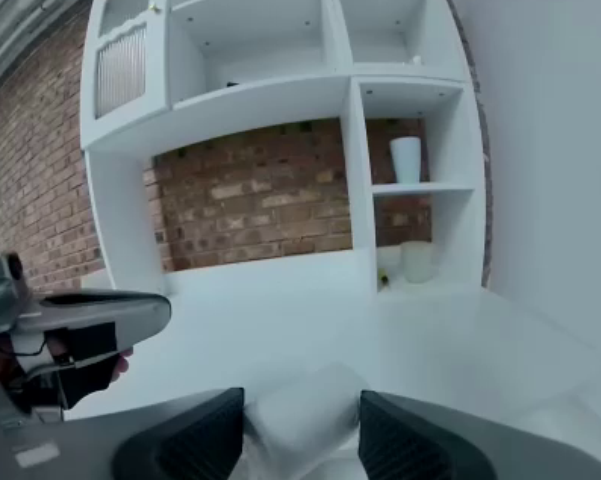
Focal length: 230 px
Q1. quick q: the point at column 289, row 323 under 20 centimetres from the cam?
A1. no

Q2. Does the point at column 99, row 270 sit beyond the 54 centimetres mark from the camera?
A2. yes

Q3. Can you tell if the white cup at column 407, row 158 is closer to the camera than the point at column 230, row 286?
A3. yes

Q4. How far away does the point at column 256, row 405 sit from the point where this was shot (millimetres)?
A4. 82

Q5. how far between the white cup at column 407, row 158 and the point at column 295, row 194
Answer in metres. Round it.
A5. 0.39

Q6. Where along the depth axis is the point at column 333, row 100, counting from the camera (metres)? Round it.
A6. 0.57

